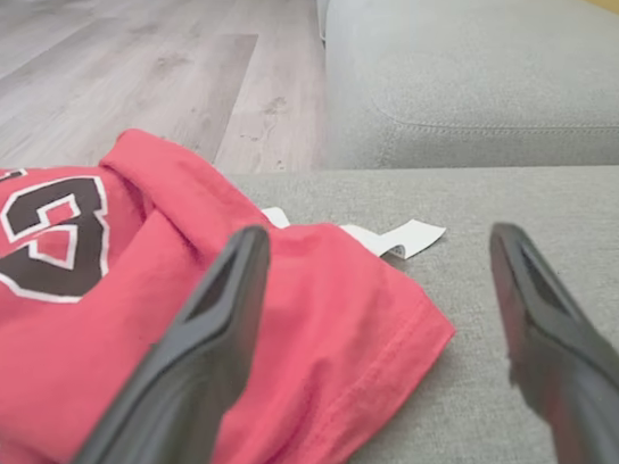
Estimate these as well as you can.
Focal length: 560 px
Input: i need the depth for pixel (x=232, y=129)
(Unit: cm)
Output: Roughly 140.2 centimetres from the viewpoint.
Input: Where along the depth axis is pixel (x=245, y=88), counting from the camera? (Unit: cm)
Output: Its depth is about 166.4 centimetres.
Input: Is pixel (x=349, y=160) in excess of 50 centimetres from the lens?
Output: Yes.
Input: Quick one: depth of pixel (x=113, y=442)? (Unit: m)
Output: It's about 0.065 metres away.
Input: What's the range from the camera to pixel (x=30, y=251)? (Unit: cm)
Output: Close to 21.1 centimetres.
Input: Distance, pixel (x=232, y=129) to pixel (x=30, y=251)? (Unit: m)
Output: I'd say 1.222 metres.
